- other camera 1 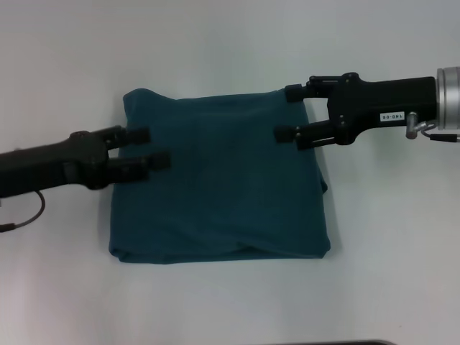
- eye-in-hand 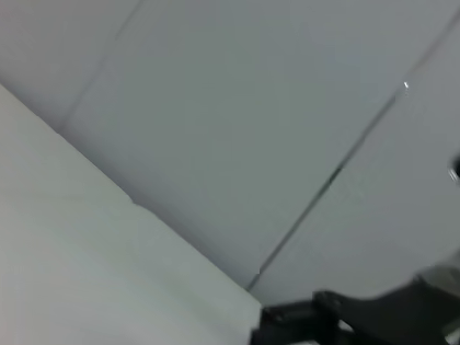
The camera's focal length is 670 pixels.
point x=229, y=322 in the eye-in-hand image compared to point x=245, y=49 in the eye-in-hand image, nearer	Point x=229, y=322 in the eye-in-hand image
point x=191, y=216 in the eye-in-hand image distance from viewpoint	93 cm
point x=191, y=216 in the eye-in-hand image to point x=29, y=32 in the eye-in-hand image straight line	38 cm
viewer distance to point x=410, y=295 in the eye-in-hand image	43 cm
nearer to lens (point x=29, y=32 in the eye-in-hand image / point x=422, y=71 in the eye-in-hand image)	Point x=422, y=71 in the eye-in-hand image
